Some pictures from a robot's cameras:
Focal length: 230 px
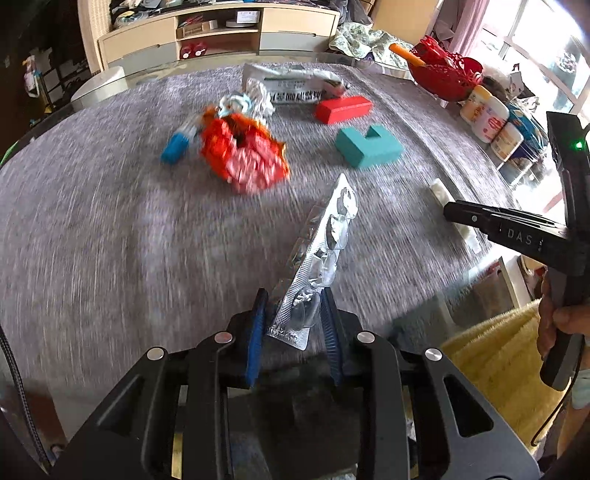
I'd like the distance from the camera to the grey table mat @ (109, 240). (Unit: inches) 5.0
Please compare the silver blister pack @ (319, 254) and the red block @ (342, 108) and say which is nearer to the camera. silver blister pack
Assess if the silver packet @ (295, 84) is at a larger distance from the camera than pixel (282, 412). yes
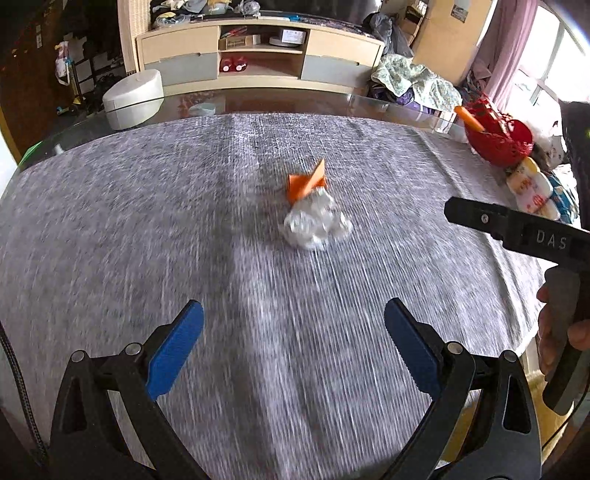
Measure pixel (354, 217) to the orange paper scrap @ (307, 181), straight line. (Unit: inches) 2.2
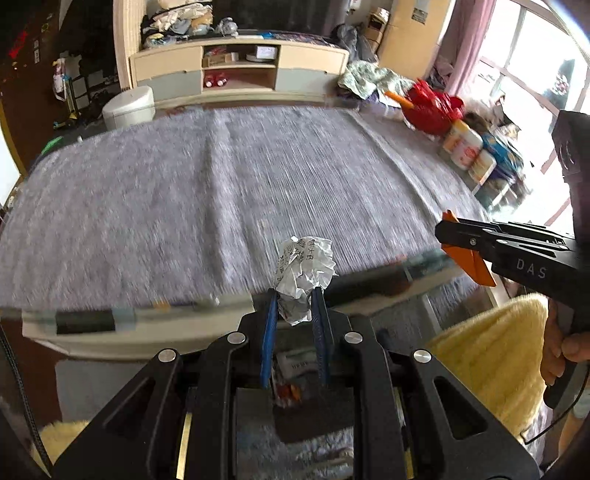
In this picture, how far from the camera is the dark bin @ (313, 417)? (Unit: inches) 15.4
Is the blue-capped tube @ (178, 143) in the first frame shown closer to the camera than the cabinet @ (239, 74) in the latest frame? yes
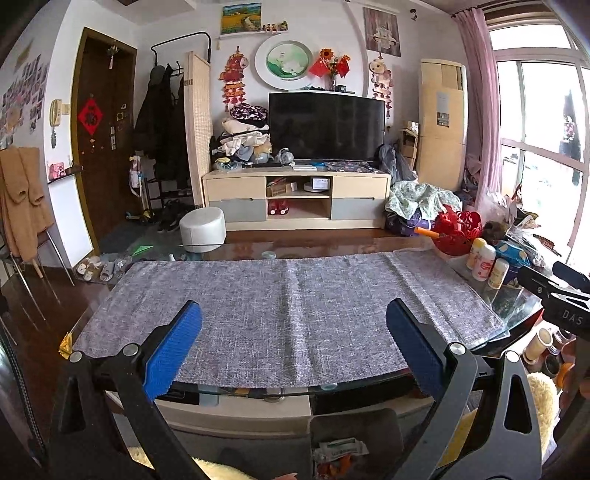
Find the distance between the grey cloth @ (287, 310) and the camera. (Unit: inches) 18.4
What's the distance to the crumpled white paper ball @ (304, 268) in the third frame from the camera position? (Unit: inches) 4.7
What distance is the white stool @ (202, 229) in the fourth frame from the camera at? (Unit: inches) 52.5
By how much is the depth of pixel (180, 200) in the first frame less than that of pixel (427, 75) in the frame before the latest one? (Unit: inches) 46.4
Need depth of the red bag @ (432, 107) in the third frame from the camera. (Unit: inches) 18.6
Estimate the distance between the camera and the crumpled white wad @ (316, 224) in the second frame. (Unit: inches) 6.6
